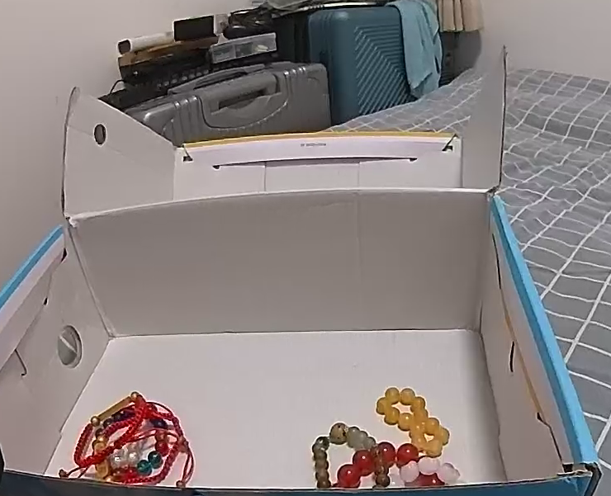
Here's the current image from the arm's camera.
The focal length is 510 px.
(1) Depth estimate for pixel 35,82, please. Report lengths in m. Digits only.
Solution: 0.886
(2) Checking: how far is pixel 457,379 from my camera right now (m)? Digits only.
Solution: 0.343
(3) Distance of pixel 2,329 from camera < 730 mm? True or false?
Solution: True
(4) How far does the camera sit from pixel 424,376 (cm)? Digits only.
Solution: 34.9
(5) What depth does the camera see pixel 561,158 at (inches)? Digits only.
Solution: 31.2
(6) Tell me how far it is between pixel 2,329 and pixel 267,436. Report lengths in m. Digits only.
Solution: 0.201
